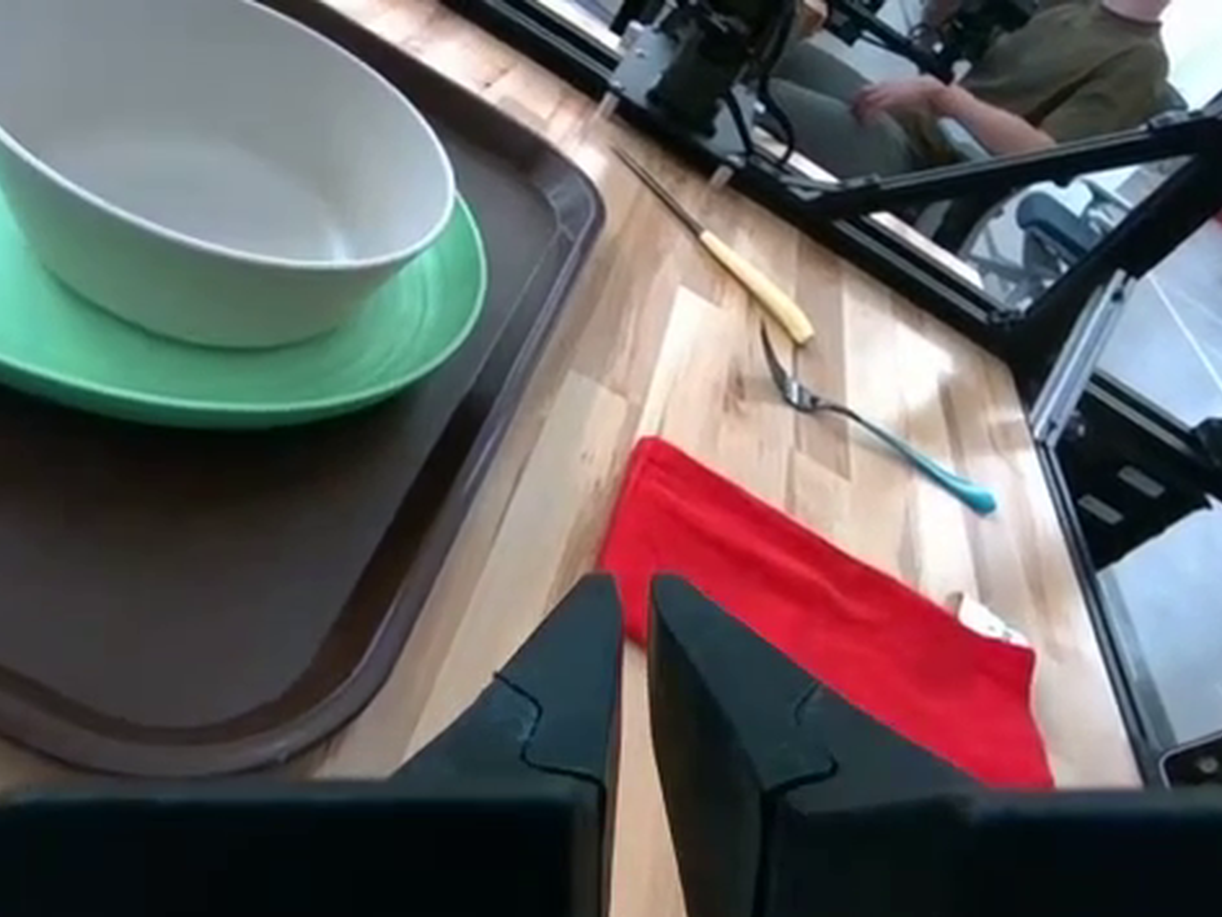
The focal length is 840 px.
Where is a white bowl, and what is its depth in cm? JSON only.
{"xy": [223, 167], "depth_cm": 36.3}
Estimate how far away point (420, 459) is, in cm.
33.3
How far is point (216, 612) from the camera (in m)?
0.254
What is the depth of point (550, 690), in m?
0.073
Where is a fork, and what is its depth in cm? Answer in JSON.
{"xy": [809, 402], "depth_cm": 51.9}
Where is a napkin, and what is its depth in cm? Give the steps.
Location: (935, 677)
Endpoints: (612, 520), (1046, 768)
Apparent size = √((1046 - 612)² + (768 - 520)²) = 500 px
Real size ≈ 23.1 cm
Distance from the camera = focal length × real size / apparent size = 840 × 23.1 / 500 = 38.8 cm
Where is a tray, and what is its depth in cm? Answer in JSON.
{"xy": [130, 586], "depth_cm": 24.8}
